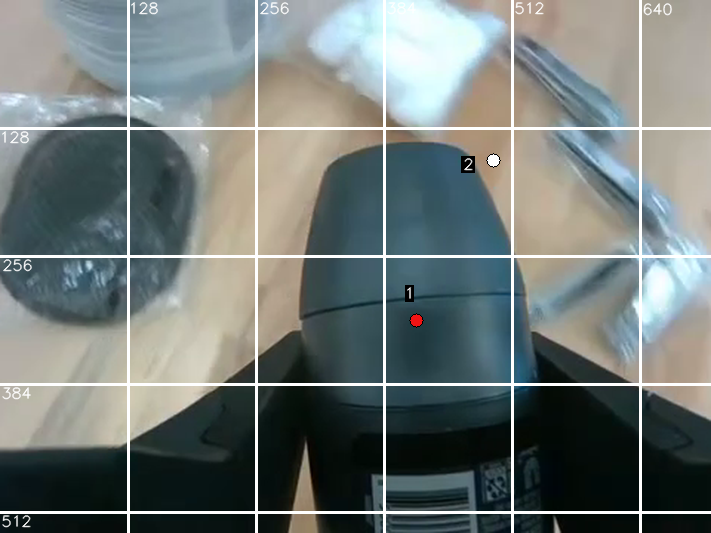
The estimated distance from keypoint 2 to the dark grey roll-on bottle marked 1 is 0.196 m.
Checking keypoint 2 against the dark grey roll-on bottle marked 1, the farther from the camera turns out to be keypoint 2.
